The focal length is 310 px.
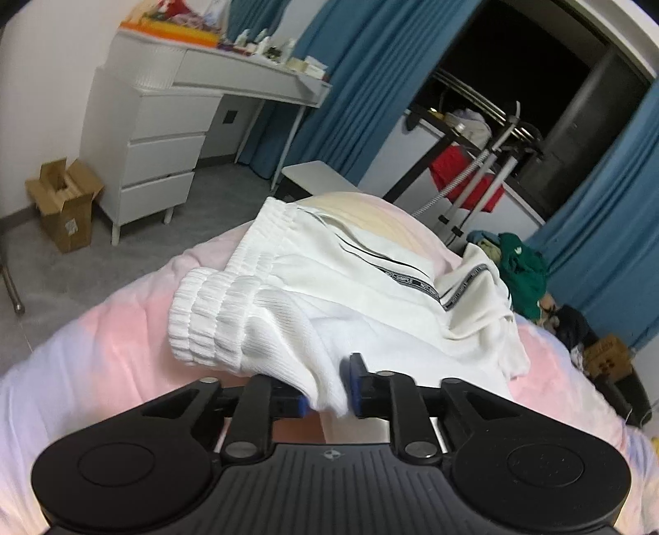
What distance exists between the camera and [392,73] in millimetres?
1498

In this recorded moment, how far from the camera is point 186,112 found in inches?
34.25

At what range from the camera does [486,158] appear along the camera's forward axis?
3.912 feet

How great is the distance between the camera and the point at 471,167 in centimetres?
114.8

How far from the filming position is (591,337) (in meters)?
1.556

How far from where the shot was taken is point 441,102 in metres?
1.968

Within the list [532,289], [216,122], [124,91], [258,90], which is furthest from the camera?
[216,122]

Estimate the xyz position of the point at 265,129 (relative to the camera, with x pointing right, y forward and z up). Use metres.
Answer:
(-0.476, 1.909, 1.079)

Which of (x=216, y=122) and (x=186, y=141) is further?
(x=216, y=122)

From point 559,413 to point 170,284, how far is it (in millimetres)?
778

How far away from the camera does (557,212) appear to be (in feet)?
4.810

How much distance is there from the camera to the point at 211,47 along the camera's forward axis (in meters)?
0.752

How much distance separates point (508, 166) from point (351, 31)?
129.5 centimetres

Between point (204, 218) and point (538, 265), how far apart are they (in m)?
1.798

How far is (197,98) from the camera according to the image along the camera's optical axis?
860 millimetres

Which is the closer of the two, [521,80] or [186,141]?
[186,141]

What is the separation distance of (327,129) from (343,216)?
4.935 feet

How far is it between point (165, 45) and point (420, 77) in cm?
144.0

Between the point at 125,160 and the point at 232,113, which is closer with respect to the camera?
the point at 125,160

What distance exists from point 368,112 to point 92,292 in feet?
5.615

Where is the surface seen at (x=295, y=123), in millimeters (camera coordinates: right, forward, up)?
(-242, 1699, 990)

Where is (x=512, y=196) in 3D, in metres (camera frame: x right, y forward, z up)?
(1.083, 1.603, 0.544)

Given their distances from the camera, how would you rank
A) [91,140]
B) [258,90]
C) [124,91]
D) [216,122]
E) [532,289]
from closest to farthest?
[124,91]
[91,140]
[258,90]
[532,289]
[216,122]
